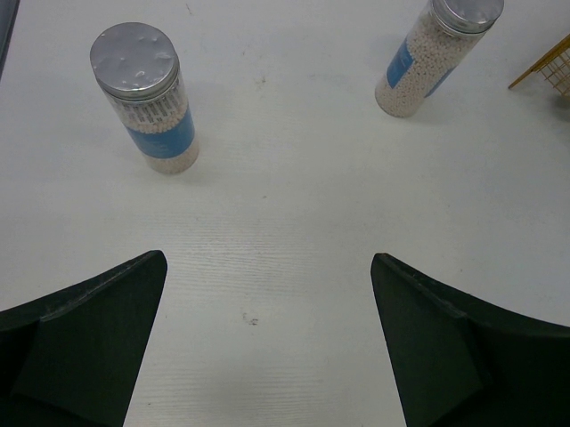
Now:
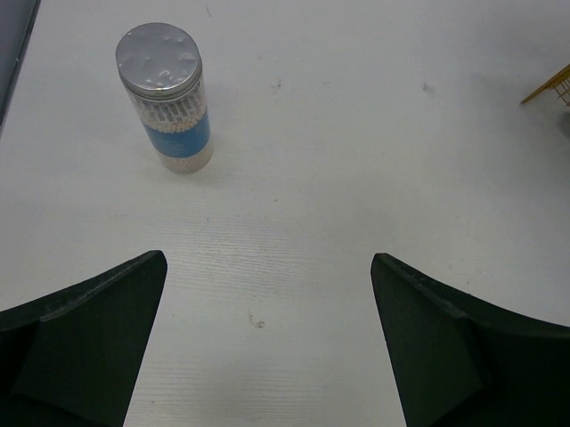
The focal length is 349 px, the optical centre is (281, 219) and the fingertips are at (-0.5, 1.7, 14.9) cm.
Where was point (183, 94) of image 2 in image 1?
[161, 94]
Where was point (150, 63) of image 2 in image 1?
[125, 64]
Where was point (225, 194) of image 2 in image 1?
[213, 193]
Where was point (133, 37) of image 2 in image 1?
[107, 38]
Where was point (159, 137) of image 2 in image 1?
[142, 138]
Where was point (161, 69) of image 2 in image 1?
[137, 70]
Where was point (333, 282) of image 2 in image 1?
[326, 276]
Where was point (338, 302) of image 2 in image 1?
[333, 296]
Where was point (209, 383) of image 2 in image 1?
[205, 383]
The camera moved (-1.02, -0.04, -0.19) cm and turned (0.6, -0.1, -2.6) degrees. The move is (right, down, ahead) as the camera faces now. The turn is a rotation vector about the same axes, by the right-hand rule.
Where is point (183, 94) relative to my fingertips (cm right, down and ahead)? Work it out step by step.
In image 1: (161, 94)
Lens distortion: small
With the camera's turn undone = (161, 94) rotated by (-0.6, 0.1, 2.6) degrees = (168, 93)
Parallax in x = 168 − 183 = -15 px
Pixels from centre = 168 − 281 = -113 px
Depth = (focal length × move right − pixels from centre × move ahead) ÷ parallax = (349 × (-1.02) − (-113) × (-0.19)) ÷ (-15) = (-355.98 − 21.47) ÷ (-15) = -377.45 ÷ (-15) = 25.2 cm
Right of the camera = (x − centre x) × depth ÷ focal length = (183 − 281) × 25.2 ÷ 349 = -7.1 cm
Down from the camera = (y − centre y) × depth ÷ focal length = (94 − 219) × 25.2 ÷ 349 = -9.0 cm
Offset = (right, down, depth) − fingertips = (-7.1, -9.0, 25.2) − (-0.5, 1.7, 14.9) = (-6.6, -10.7, 10.3) cm
Between the fingers? no
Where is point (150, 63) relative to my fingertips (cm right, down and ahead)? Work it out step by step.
In image 1: (125, 64)
Lens distortion: small
With the camera's turn undone = (125, 64) rotated by (-0.6, 0.1, 2.6) degrees = (134, 62)
Parallax in x = 134 − 150 = -16 px
Pixels from centre = 134 − 281 = -147 px
Depth = (focal length × move right − pixels from centre × move ahead) ÷ parallax = (349 × (-1.02) − (-147) × (-0.19)) ÷ (-16) = (-355.98 − 27.93) ÷ (-16) = -383.91 ÷ (-16) = 24.0 cm
Right of the camera = (x − centre x) × depth ÷ focal length = (150 − 281) × 24.0 ÷ 349 = -9.0 cm
Down from the camera = (y − centre y) × depth ÷ focal length = (63 − 219) × 24.0 ÷ 349 = -10.7 cm
Offset = (right, down, depth) − fingertips = (-9.0, -10.7, 24.0) − (-0.5, 1.7, 14.9) = (-8.5, -12.4, 9.1) cm
Between the fingers? no
